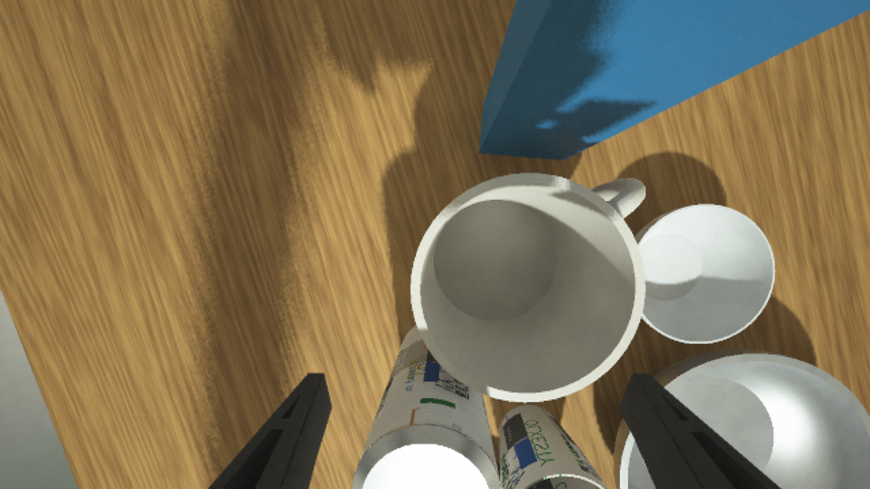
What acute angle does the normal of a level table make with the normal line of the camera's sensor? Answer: approx. 5 degrees
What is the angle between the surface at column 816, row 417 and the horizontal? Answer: approx. 47 degrees
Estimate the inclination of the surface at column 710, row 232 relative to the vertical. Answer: approx. 37 degrees
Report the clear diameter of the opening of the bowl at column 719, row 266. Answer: approx. 8.0cm
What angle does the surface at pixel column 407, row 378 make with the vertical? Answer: approx. 0 degrees
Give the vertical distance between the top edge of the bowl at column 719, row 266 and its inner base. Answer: approx. 3.3cm
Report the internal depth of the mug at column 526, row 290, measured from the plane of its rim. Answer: approx. 9.6cm
